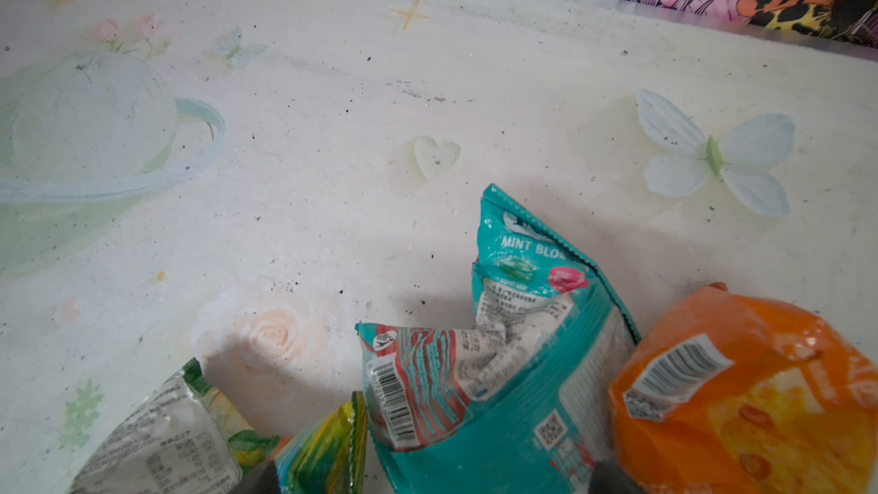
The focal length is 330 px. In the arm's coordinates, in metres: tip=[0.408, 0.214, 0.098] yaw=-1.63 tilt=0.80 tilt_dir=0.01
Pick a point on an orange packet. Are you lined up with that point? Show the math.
Orange packet: at (749, 428)
Going straight down, the gripper lands at: (437, 465)
Gap right in the image ≈ 0.116 m
Gap up in the image ≈ 0.012 m
Image right, in the arm's axes = (cos(yaw), sin(yaw)) = (cos(-1.63), sin(-1.63)) = (-0.059, -0.998)
Image up, in the arm's axes = (-sin(yaw), cos(yaw)) = (0.998, -0.059)
Move = gap right × image right + gap up × image up = 0.116 × (-0.059, -0.998) + 0.012 × (0.998, -0.059) = (0.005, -0.116) m
New position = tip + move = (0.408, 0.214) + (0.005, -0.116) = (0.413, 0.098) m
Length of the move = √(0.005² + (-0.116)²) = 0.116 m
Lined up (within 0.02 m)? 0.116 ≥ 0.02, so no
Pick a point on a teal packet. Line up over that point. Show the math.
Teal packet: at (487, 441)
Going straight down, the gripper lands at: (437, 465)
Gap right in the image ≈ 0.020 m
Gap up in the image ≈ 0.008 m
Image right, in the arm's axes = (cos(yaw), sin(yaw)) = (cos(-1.63), sin(-1.63)) = (-0.059, -0.998)
Image up, in the arm's axes = (-sin(yaw), cos(yaw)) = (0.998, -0.059)
Move = gap right × image right + gap up × image up = 0.020 × (-0.059, -0.998) + 0.008 × (0.998, -0.059) = (0.007, -0.020) m
New position = tip + move = (0.408, 0.214) + (0.007, -0.020) = (0.415, 0.194) m
Length of the move = √(0.007² + (-0.020)²) = 0.021 m
Already lined up (within 0.02 m)? 0.021 ≥ 0.02, so no
